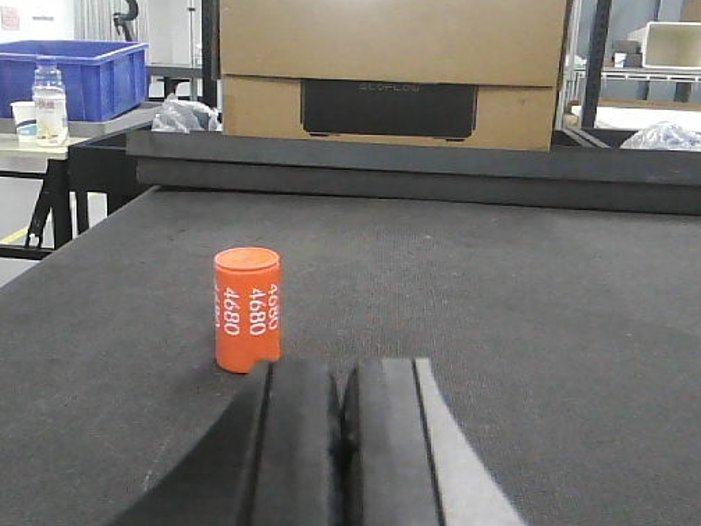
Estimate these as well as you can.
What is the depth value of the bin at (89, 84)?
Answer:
1.652 m
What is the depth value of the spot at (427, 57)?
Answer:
0.928 m
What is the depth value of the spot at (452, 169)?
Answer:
0.974 m
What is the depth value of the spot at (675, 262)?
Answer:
0.738 m
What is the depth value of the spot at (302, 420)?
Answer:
0.093 m
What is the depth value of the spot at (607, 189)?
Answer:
0.969 m
